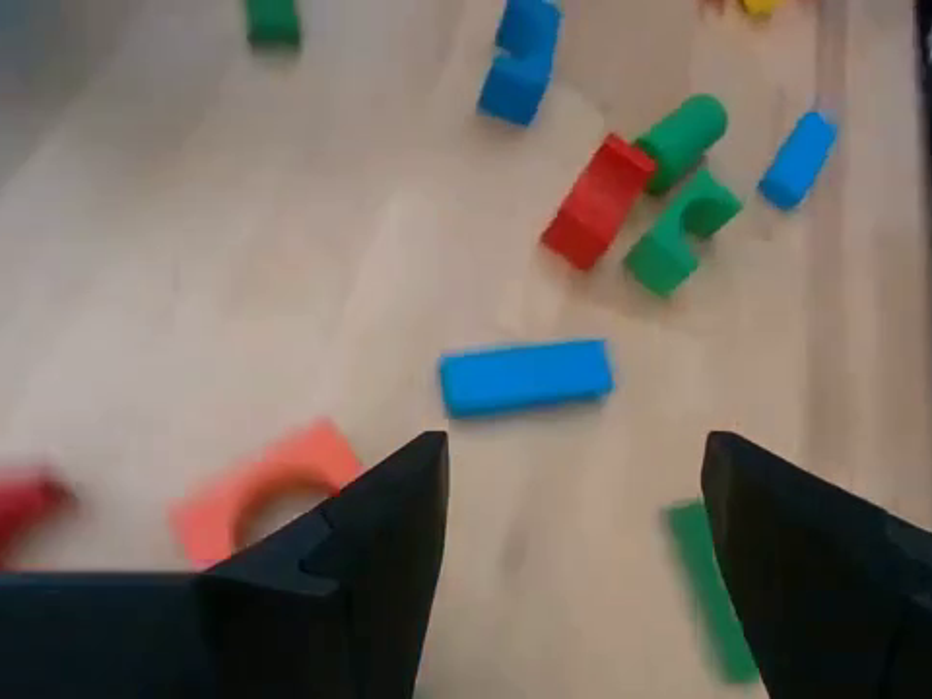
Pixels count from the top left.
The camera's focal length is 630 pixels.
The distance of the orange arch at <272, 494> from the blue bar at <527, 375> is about 11.1 centimeters.
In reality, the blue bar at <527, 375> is 2.7 centimeters wide.
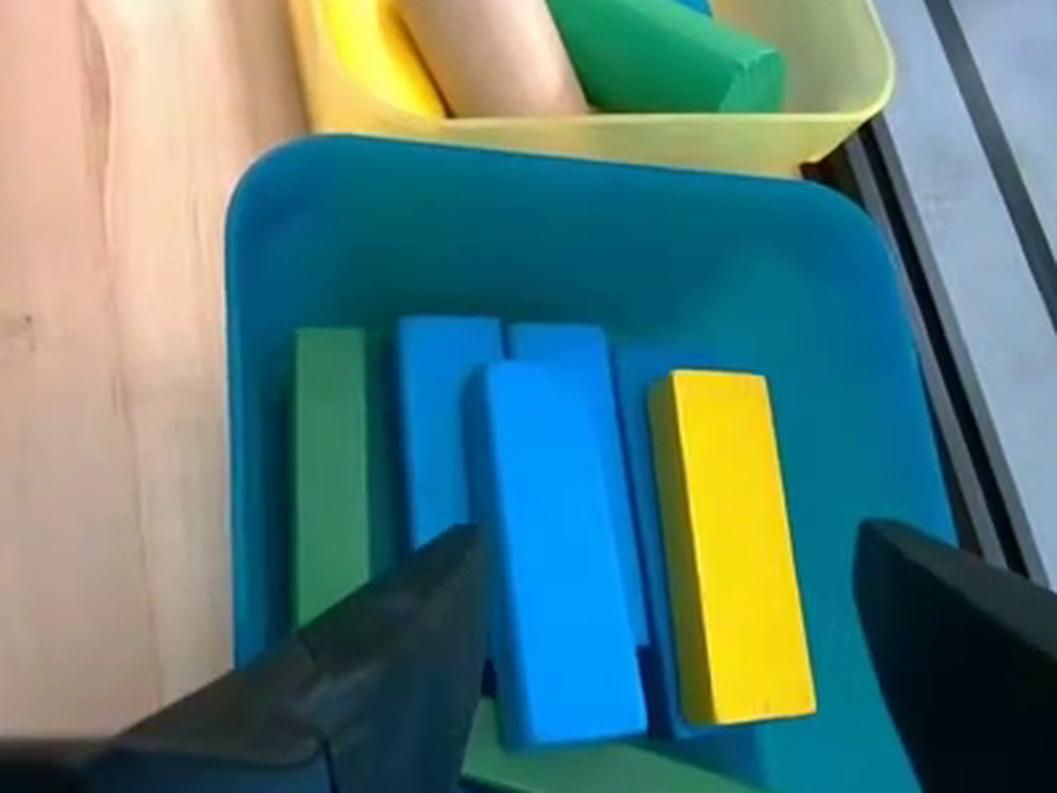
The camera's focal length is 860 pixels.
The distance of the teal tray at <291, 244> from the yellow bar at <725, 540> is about 10.4 centimeters.
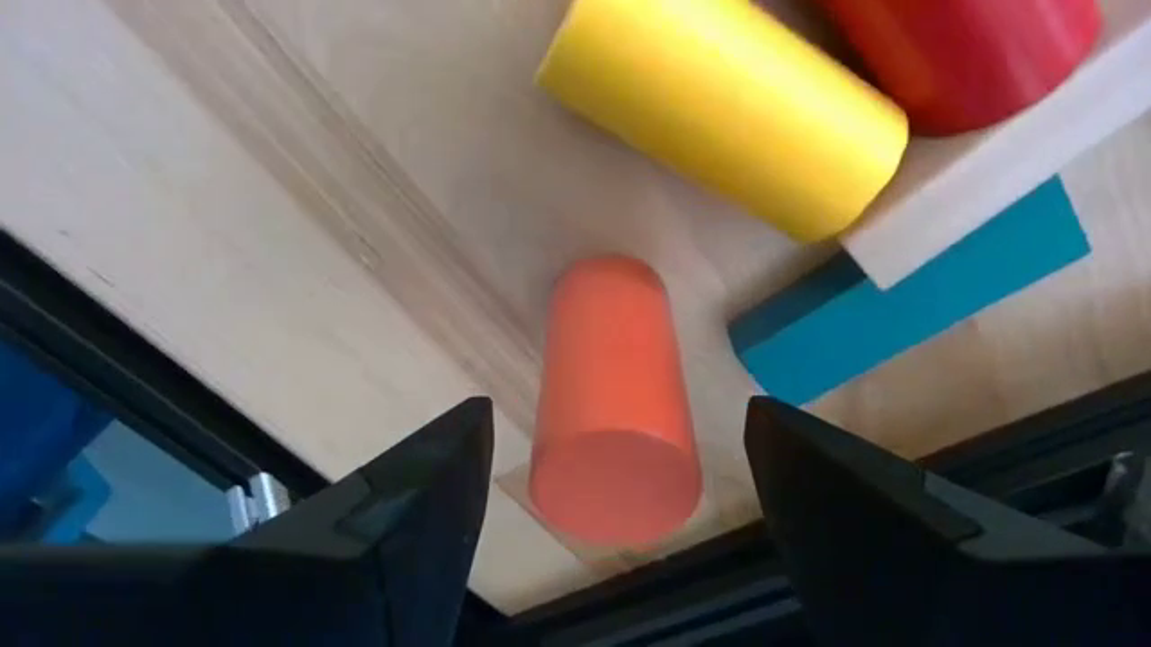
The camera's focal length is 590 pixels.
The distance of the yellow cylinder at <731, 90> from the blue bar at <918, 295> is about 6.6 centimeters.
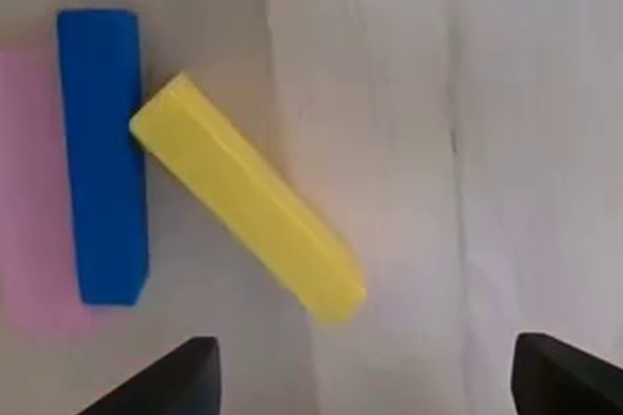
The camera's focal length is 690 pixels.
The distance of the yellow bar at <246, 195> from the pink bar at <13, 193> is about 6.5 centimeters.
